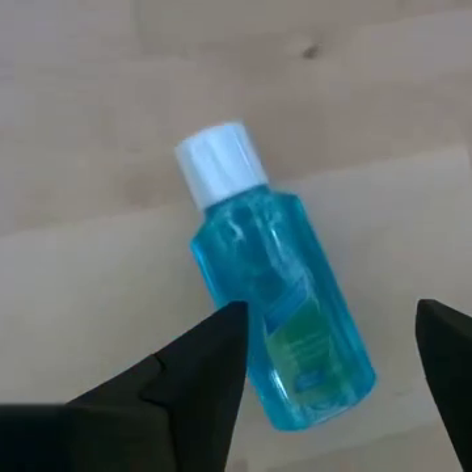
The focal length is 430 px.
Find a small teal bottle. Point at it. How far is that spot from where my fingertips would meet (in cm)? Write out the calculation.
Where the fingertips would meet: at (330, 314), depth ≈ 11.0 cm
Small teal bottle: at (277, 300), depth ≈ 12.4 cm
Forward = object depth - fingertip depth = 12.4 - 11.0 = 1.4 cm
Right of the fingertips ≈ -1.4 cm
Down from the fingertips ≈ -0.1 cm
Total distance = √(forward² + right² + down²) = √(1.4² + (-1.4)² + (-0.1)²) = 2.0 cm
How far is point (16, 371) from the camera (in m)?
0.135
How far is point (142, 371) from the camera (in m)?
0.068
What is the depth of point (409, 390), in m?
0.153
